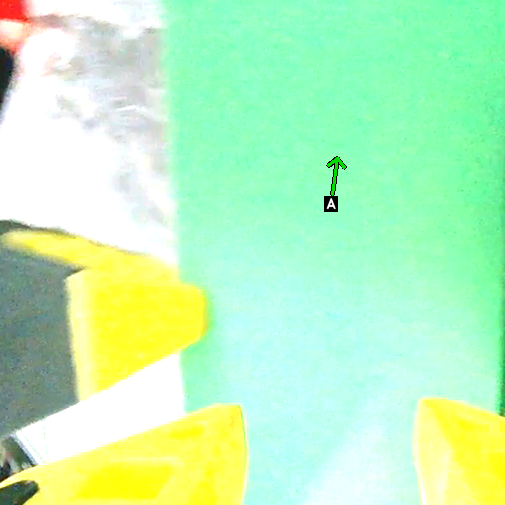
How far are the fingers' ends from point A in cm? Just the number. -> 7.3
